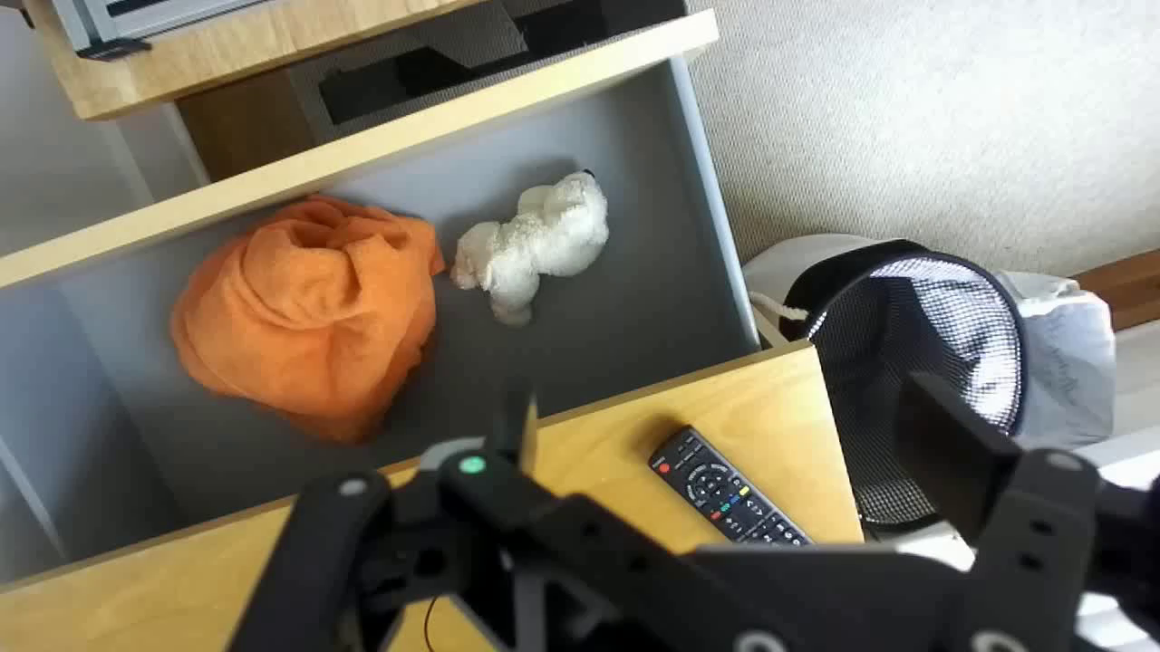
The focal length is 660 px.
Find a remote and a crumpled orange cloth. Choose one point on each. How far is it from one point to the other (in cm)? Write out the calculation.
Remote: pixel (729, 490), depth ≈ 54.2 cm
Crumpled orange cloth: pixel (314, 316), depth ≈ 64.4 cm
Offset across the image ≈ 40.7 cm
Depth offset = 64.4 − 54.2 = 10.2 cm
Total distance = √(offset across the image² + depth offset²) = √(40.7² + 10.2²) = 42.0 cm
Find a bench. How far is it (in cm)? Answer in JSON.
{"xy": [598, 466], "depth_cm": 57.2}
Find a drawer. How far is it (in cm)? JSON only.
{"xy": [453, 114], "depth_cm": 55.0}
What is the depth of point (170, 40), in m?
0.54
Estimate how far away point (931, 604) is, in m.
0.09
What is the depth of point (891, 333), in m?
1.16
